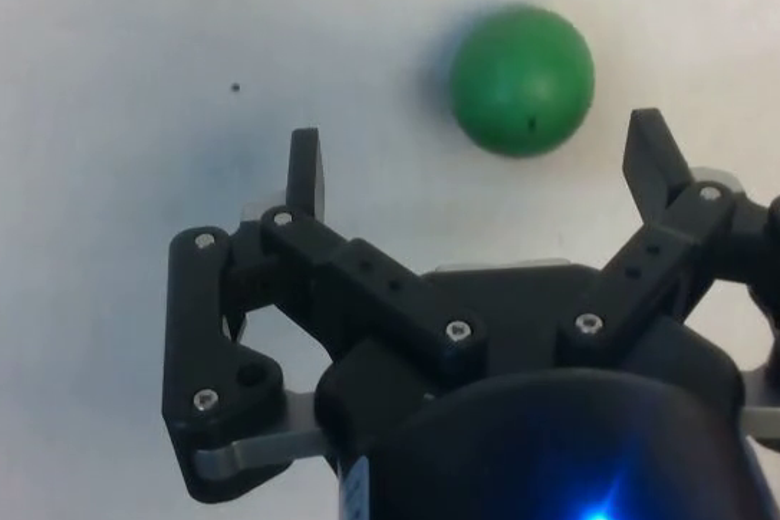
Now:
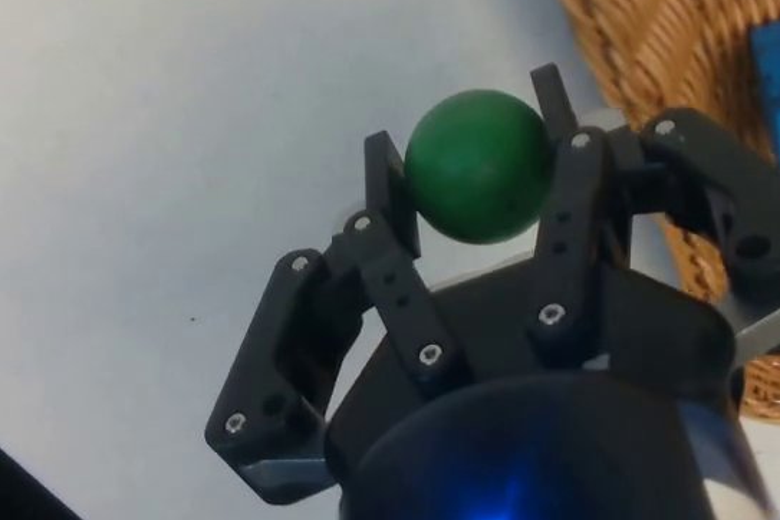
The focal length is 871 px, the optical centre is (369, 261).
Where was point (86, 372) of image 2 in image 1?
[154, 484]
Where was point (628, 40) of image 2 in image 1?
out of view
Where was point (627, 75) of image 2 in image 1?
out of view
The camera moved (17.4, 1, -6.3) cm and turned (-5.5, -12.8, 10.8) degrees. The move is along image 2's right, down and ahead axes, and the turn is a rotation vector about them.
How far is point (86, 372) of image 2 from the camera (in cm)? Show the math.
Match in image 1: (154, 484)
Lens distortion: small
With the camera's turn undone = (154, 484) rotated by (5.5, 12.8, -10.8) degrees = (390, 409)
Parallax in x = 390 - 86 = 304 px
Pixels from centre = 390 - 369 = 21 px
Depth = (focal length * move right - pixels from centre * move ahead) / parallax = (871 * 17.4 - 21 * (-6.3)) / 304 = (15155.4 - (-132.3)) / 304 = 15287.7 / 304 = 50.3 cm
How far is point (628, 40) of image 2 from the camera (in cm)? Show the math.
Match in image 1: out of view, so can't triangulate
Depth: about 27.6 cm
